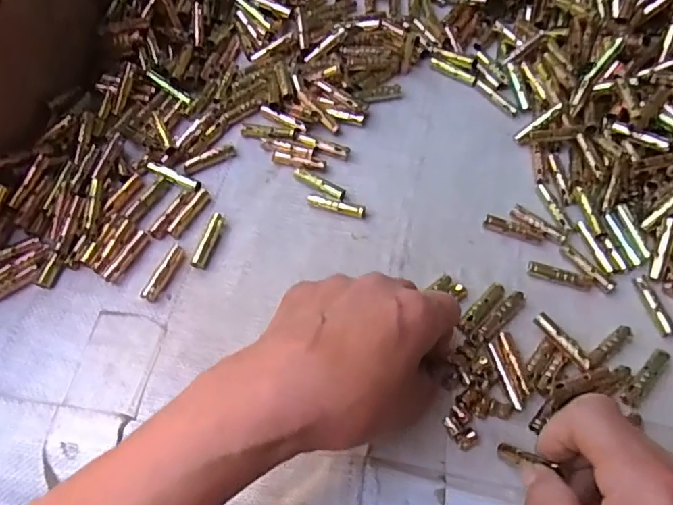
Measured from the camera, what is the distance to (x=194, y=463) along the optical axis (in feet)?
0.64

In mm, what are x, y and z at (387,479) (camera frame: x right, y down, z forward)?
(26, 117, 277)

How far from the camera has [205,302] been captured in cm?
33.7

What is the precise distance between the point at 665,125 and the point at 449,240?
0.568ft

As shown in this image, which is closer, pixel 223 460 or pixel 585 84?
pixel 223 460

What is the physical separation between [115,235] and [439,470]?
24.7cm

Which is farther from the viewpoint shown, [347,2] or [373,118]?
[347,2]

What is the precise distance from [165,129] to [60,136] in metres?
0.07

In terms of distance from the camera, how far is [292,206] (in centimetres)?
37.5

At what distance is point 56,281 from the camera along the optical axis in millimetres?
341

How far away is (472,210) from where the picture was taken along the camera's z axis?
371mm

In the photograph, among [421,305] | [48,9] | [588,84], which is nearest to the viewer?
[421,305]

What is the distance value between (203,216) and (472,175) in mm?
192

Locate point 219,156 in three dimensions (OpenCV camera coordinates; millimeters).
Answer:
(-85, -70, 393)

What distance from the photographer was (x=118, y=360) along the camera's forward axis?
1.040 feet

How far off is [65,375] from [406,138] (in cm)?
27.8

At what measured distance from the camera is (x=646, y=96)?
1.251ft

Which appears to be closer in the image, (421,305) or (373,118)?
(421,305)

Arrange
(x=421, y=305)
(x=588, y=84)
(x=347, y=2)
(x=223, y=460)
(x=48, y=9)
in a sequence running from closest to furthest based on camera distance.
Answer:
1. (x=223, y=460)
2. (x=421, y=305)
3. (x=48, y=9)
4. (x=588, y=84)
5. (x=347, y=2)

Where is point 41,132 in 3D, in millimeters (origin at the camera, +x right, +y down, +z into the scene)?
(-208, -85, 381)

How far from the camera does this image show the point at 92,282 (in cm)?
34.1

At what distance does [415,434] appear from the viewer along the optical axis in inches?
11.72

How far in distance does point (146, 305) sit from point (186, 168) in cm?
10.5
